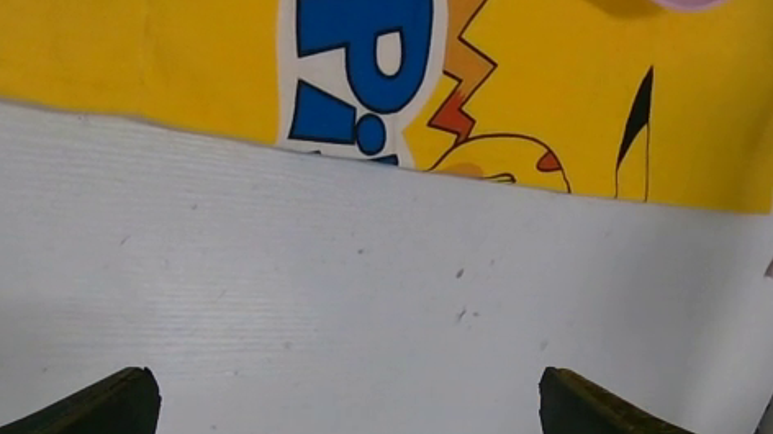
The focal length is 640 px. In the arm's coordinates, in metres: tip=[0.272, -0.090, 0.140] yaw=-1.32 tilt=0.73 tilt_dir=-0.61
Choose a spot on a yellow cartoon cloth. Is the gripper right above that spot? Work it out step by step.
Yellow cartoon cloth: pixel (474, 43)
Going straight down, the gripper lands at: (165, 232)
Gap right in the image: about 0.151 m
Gap up in the image: about 0.064 m
Image right, in the arm's axes = (cos(yaw), sin(yaw)) = (cos(-1.32), sin(-1.32)) = (0.248, -0.969)
Image up, in the arm's axes = (-sin(yaw), cos(yaw)) = (0.969, 0.248)
Move = gap right * image right + gap up * image up = 0.151 * (0.248, -0.969) + 0.064 * (0.969, 0.248) = (0.099, -0.130) m
New position = tip + move = (0.272, -0.090) + (0.099, -0.130) = (0.371, -0.220) m
Distance to move = sqrt(0.099^2 + (-0.130)^2) = 0.163 m
Lined up (within 0.02 m)? 0.163 >= 0.02, so no
